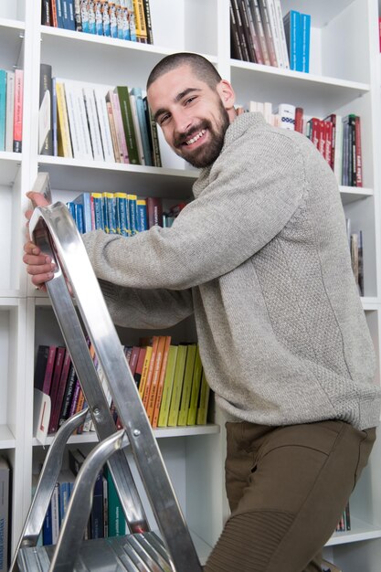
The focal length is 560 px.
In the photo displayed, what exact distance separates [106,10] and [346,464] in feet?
4.50

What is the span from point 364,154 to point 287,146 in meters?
0.89

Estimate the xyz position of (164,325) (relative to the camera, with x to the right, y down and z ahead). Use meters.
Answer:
(-0.07, 0.10, 1.40)

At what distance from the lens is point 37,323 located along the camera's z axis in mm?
1695

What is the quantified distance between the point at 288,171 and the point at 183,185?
674mm

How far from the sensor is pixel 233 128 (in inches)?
48.3

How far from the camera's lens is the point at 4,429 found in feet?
5.04

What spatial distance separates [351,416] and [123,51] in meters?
1.18

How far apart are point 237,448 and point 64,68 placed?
1.22 m

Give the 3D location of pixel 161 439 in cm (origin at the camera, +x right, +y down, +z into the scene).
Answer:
(-9, 50, 182)

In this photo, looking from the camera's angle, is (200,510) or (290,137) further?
(200,510)

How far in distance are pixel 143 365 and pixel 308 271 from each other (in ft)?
2.03

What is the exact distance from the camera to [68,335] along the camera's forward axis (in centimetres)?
99

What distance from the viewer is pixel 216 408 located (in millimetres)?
1580

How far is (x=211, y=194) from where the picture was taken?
1052 mm

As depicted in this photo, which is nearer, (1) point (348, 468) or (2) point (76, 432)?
(1) point (348, 468)

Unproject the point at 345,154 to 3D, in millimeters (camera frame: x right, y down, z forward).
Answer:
(521, -440, 1884)

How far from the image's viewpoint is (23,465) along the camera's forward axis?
1363mm

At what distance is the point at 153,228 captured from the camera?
1.05 meters

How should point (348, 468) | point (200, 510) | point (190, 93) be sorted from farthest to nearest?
point (200, 510) > point (190, 93) > point (348, 468)

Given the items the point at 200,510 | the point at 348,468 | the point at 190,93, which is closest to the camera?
the point at 348,468

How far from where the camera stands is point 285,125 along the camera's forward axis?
185 centimetres

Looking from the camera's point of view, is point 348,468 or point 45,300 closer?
point 348,468
